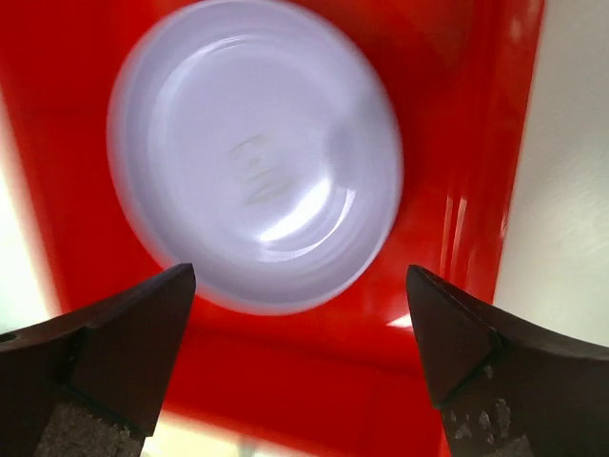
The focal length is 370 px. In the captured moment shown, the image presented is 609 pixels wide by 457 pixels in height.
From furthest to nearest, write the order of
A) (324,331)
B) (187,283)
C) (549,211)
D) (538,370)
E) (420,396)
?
(324,331) > (420,396) > (549,211) > (187,283) > (538,370)

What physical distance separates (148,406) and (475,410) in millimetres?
90

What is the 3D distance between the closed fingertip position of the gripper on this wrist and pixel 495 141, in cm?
9.6

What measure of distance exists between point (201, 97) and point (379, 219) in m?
0.14

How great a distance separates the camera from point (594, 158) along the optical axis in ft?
0.68

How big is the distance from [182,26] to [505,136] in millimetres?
205

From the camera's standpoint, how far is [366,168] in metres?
0.23

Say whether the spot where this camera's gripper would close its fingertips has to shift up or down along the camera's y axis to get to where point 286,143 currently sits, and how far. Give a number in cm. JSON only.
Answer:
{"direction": "up", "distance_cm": 7.3}

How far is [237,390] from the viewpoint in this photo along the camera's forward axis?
28.3cm

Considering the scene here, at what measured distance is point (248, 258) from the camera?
0.888 feet

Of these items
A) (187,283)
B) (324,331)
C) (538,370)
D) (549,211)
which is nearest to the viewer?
(538,370)

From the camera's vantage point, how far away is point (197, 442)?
40.4 cm

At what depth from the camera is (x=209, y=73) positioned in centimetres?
24.3

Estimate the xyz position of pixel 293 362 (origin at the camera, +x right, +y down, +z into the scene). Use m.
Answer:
(-0.016, 0.111, 0.303)

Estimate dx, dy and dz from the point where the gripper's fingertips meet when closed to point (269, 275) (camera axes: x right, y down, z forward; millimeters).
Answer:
(-25, 17, 121)

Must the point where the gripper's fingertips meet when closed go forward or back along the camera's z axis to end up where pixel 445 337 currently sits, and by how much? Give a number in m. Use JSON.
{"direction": "back", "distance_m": 0.044}

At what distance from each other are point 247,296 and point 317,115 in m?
0.14

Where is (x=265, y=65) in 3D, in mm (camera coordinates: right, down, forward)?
(-30, -100, 231)

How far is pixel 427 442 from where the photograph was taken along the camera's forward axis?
0.24 m

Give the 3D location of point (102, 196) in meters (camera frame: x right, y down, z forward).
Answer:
(-0.154, -0.021, 0.271)

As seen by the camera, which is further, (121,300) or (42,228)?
(42,228)

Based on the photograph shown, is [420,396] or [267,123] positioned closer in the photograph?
[267,123]

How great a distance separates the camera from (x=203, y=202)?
0.27 m

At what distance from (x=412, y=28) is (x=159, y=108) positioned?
172 mm

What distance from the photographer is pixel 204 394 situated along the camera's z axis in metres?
0.28

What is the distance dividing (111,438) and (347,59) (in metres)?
0.21
